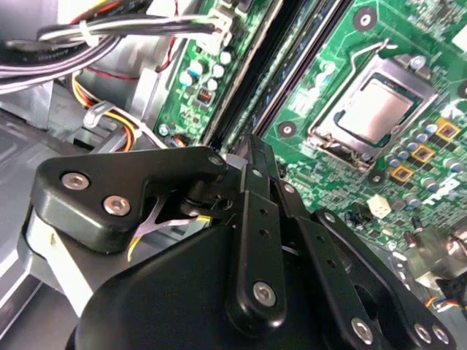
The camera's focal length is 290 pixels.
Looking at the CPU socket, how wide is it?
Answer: ~0.07 meters
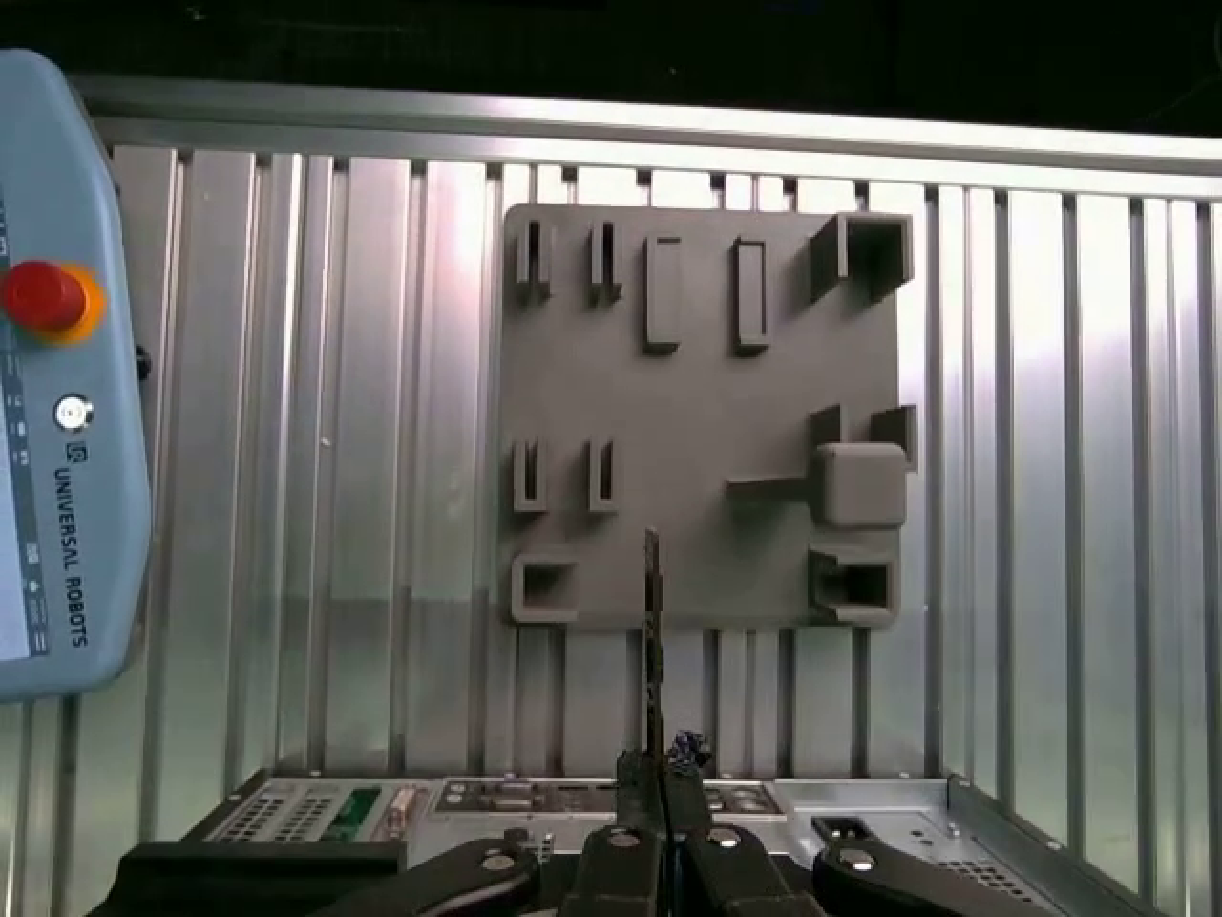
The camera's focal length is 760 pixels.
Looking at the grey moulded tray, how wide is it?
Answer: ~0.20 meters
